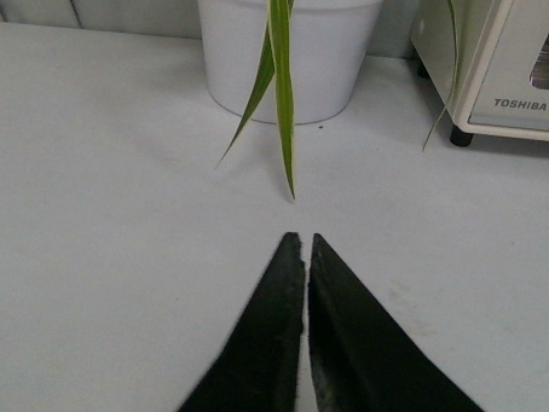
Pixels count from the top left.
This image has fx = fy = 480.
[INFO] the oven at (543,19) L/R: Right
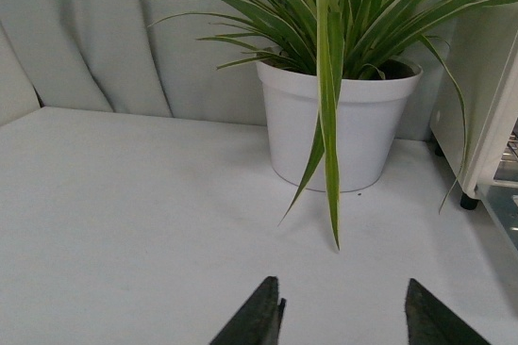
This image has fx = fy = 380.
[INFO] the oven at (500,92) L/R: Right
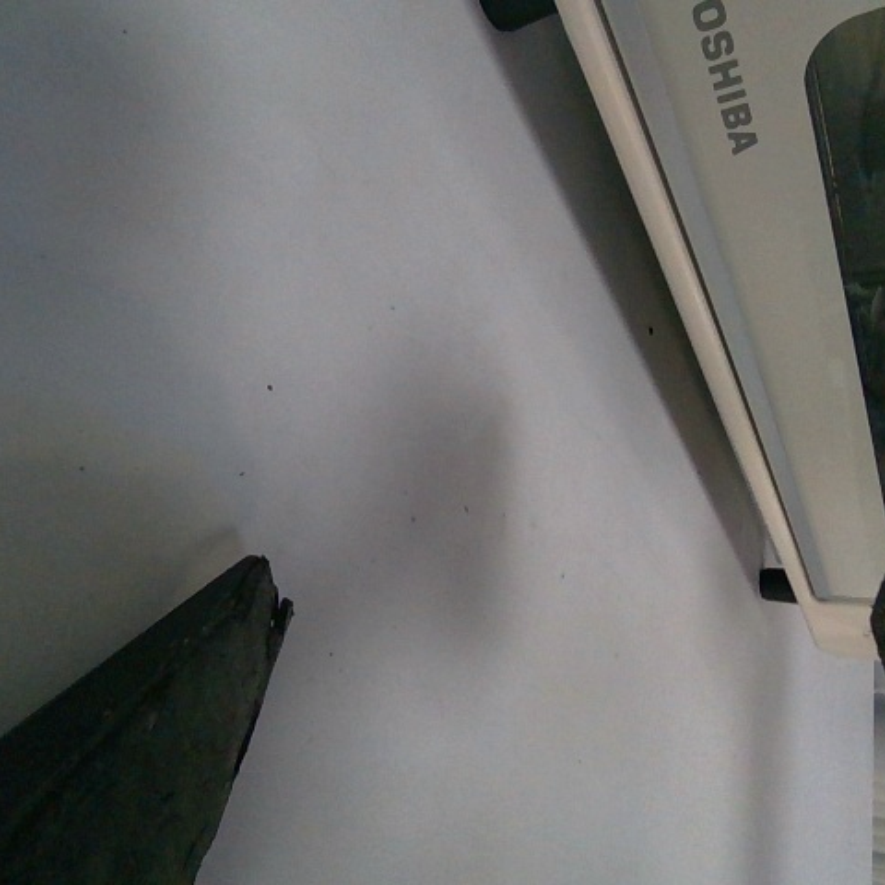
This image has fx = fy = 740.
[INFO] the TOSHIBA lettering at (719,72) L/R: Right
